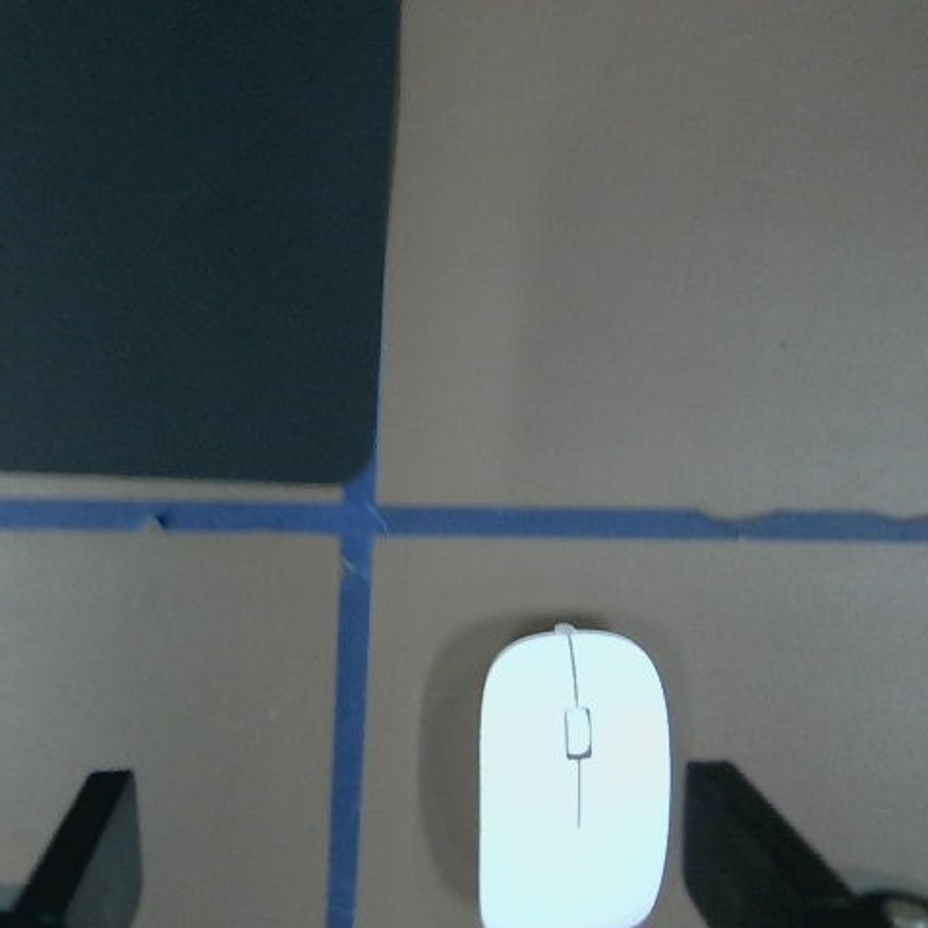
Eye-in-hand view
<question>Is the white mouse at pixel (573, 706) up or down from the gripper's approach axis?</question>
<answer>down</answer>
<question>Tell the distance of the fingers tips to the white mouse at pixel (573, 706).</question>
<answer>12.4 cm</answer>
